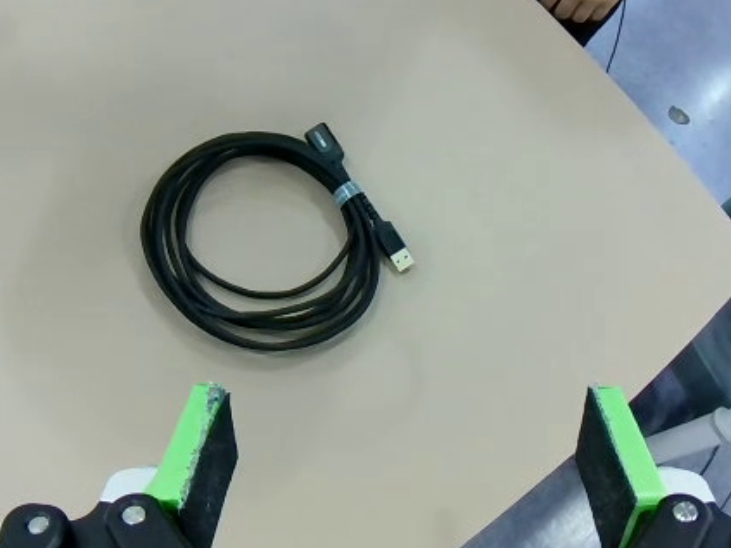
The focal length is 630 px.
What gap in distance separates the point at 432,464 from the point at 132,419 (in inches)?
7.17

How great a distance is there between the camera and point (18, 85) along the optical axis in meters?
0.421

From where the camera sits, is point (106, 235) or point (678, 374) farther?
point (678, 374)

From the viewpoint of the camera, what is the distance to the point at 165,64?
45.2 cm

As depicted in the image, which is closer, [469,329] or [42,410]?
[42,410]

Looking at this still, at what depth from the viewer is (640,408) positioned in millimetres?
1325

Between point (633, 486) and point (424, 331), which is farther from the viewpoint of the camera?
point (424, 331)

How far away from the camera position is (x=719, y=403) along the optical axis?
965mm

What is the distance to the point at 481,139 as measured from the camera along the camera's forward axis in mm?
476

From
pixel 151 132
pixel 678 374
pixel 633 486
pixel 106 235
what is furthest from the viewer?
pixel 678 374

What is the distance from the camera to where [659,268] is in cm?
45.9

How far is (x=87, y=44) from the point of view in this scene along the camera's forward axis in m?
0.449

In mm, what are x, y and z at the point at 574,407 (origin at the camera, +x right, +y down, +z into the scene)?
(140, 91, 399)

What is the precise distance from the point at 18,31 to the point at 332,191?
0.308 metres

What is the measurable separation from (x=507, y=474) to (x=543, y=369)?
0.253ft

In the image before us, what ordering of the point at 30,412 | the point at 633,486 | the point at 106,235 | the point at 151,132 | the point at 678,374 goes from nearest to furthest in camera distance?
the point at 633,486, the point at 30,412, the point at 106,235, the point at 151,132, the point at 678,374

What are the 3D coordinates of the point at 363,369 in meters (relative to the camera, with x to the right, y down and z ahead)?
(-0.001, 0.059, 0.385)

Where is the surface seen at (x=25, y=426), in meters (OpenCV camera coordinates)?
(-0.204, 0.093, 0.330)

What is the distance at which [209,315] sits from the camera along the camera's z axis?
14.61 inches

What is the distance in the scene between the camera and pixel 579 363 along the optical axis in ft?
1.357

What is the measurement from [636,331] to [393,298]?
18.6cm

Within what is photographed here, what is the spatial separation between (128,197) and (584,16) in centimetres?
58.7

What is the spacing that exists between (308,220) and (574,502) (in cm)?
110.2
